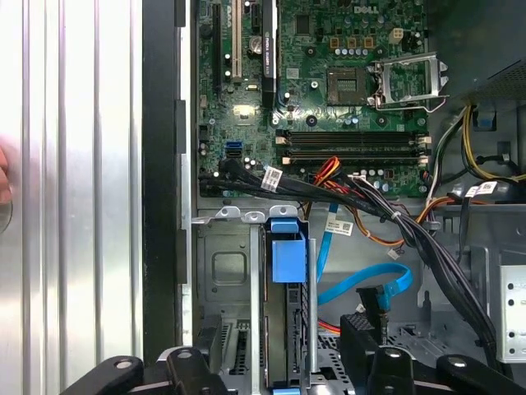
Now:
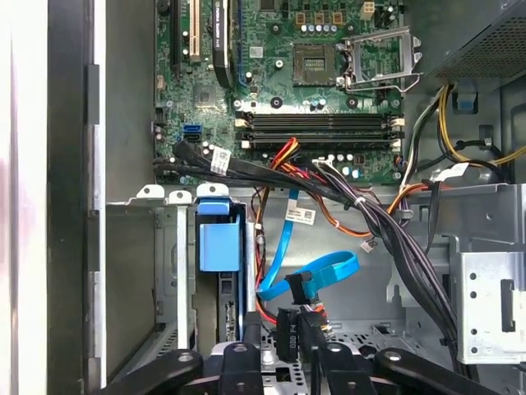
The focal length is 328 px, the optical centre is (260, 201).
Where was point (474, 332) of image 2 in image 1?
[512, 335]
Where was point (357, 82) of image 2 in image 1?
[387, 103]
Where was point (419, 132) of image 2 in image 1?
[443, 149]
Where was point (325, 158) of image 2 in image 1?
[359, 173]
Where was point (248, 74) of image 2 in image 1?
[287, 94]
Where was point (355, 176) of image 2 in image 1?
[385, 189]
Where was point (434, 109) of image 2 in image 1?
[457, 127]
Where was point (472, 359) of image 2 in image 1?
[510, 358]
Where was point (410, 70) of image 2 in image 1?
[437, 92]
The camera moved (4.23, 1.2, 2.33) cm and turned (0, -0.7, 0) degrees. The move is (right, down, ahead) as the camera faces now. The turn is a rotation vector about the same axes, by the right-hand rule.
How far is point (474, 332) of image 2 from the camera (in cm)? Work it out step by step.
Same point in image 1: (512, 335)
Lens distortion: small
Without the rotation = (512, 335) rotated by (0, 0.7, 0) degrees = (518, 336)
Shift in x = 518 − 474 = 44 px
Pixels from centre = 518 − 260 = 258 px
Depth = (focal length × move right − pixels from centre × move ahead) ÷ shift = (328 × 4.23 − 258 × 2.33) ÷ 44 = (1387.44 − 601.14) ÷ 44 = 786.3 ÷ 44 = 17.9 cm
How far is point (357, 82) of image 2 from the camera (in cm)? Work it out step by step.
Same point in image 1: (387, 103)
Lens distortion: small
Without the rotation = (387, 103) rotated by (0, 0.7, 0) degrees = (392, 103)
Shift in x = 392 − 357 = 35 px
Pixels from centre = 392 − 260 = 132 px
Depth = (focal length × move right − pixels from centre × move ahead) ÷ shift = (328 × 4.23 − 132 × 2.33) ÷ 35 = (1387.44 − 307.56) ÷ 35 = 1079.88 ÷ 35 = 30.9 cm
